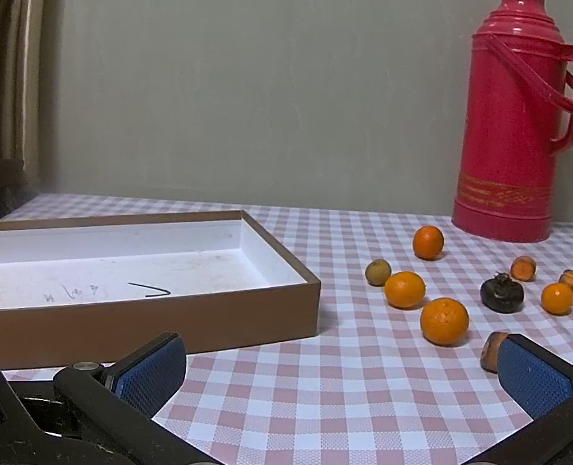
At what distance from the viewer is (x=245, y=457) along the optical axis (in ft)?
0.748

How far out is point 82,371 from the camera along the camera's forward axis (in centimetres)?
9.6

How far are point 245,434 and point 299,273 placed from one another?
0.158m

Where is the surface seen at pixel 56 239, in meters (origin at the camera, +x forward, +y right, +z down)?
(0.456, -0.241, 0.009)

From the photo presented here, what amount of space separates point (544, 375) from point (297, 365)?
0.228 m

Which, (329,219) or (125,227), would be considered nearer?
(125,227)

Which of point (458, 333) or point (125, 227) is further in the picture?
point (125, 227)

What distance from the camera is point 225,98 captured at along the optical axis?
72.8 centimetres

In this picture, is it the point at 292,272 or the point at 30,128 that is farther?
the point at 30,128

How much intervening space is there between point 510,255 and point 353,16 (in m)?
0.427

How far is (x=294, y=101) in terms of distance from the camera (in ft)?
2.367

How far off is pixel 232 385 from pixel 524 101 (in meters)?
0.507

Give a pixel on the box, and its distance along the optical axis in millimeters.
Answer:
(102, 324), 293 millimeters

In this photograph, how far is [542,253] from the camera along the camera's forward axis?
55.7 cm

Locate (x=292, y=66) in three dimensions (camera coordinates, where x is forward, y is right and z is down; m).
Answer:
(0.707, 0.005, -0.257)

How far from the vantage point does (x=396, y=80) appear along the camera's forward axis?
700 mm

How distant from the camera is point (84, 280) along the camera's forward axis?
421 millimetres

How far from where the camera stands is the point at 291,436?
0.808ft
